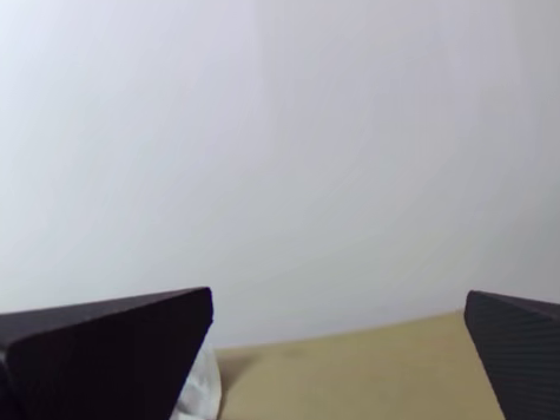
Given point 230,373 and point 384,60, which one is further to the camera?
point 384,60

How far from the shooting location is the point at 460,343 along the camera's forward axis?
45.4cm

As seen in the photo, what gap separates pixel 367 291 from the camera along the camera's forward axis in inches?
23.78

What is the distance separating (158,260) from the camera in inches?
24.15

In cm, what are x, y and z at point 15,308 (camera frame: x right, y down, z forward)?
(-51.1, 18.7, 63.9)

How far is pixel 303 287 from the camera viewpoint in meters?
0.608

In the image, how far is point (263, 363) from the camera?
0.524 m

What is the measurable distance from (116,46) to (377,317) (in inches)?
23.62

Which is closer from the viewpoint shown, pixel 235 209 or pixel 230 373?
pixel 230 373

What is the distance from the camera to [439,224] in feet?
1.932

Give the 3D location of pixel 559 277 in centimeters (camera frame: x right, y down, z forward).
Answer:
(48.9, 12.7, 58.9)

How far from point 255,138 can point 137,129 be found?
0.614ft

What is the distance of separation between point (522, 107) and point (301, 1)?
39.7 centimetres

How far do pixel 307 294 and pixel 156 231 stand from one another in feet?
0.822

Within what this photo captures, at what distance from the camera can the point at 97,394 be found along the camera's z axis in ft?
0.205

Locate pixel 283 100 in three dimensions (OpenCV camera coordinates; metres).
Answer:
(0.003, -0.159, 0.579)

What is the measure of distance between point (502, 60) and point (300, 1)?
13.44 inches

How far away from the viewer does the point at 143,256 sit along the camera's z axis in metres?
0.614

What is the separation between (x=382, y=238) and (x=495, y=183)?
0.677 feet

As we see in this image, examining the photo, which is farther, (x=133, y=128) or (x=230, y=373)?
(x=133, y=128)

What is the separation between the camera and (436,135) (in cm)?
57.5
